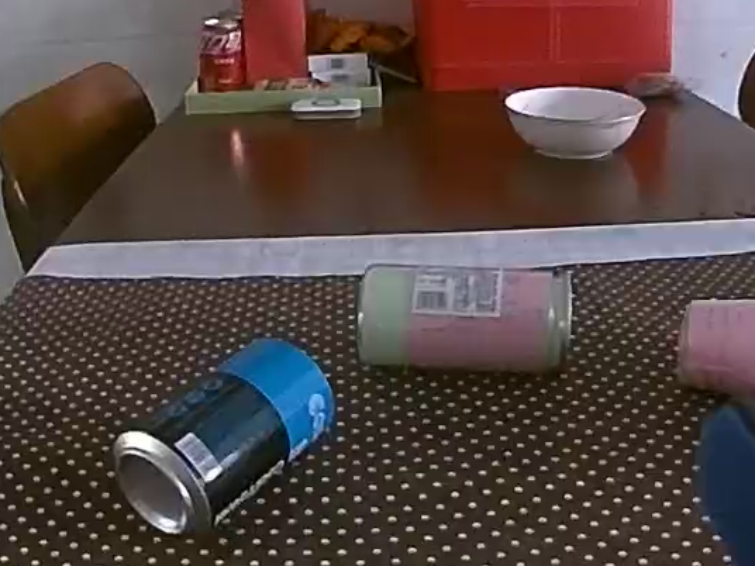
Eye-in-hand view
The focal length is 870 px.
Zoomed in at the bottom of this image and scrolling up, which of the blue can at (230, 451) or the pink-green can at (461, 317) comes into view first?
The blue can
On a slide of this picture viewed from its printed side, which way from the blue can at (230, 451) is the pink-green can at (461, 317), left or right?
Right
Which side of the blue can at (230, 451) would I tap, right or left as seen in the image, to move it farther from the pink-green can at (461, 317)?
Right
